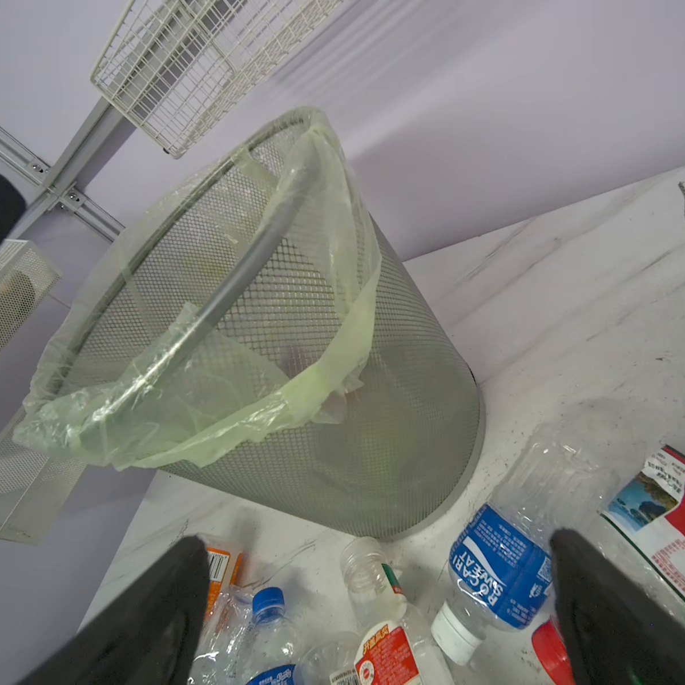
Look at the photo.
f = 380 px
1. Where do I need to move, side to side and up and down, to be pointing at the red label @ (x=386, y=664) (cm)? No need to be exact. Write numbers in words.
Right by one centimetre; down by twenty-one centimetres.
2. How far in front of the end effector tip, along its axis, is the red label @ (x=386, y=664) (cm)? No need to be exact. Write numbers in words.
Seven centimetres.
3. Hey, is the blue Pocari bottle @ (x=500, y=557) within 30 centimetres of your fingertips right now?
Yes.
